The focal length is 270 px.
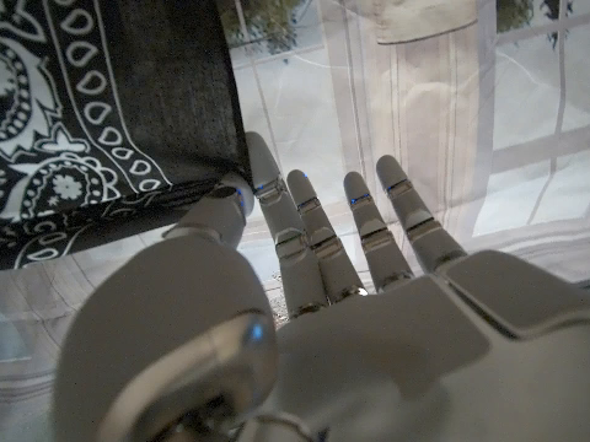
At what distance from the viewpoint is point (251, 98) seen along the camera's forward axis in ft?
1.011

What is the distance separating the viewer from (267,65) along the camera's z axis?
11.71 inches

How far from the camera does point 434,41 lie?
0.956ft

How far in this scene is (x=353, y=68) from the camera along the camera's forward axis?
29.9 cm

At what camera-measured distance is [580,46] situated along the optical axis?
30.3 centimetres

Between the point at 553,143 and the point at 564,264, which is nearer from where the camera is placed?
the point at 553,143

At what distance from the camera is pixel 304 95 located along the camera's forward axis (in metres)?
0.308

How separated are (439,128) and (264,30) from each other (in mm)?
224

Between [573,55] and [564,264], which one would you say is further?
[564,264]

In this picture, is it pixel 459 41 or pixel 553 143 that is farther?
pixel 553 143

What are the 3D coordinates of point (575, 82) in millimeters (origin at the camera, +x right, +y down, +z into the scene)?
(353, -160, 320)

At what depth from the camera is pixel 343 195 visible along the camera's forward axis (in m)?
0.353

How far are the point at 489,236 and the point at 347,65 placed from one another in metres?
0.328

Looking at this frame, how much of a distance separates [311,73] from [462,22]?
17.0cm

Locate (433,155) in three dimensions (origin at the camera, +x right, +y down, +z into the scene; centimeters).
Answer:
(17.7, -7.7, 33.7)

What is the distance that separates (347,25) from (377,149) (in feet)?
0.410

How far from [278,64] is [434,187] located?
23.9 cm

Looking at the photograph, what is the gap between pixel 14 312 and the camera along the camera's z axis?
42.7 cm

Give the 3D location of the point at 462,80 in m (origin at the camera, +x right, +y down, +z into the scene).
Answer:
(0.197, -0.151, 0.308)

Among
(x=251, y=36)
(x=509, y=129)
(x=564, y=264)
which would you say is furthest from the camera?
(x=564, y=264)

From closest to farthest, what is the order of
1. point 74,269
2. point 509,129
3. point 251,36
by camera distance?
point 251,36 → point 509,129 → point 74,269

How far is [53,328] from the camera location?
0.435m

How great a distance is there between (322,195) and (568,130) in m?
0.344
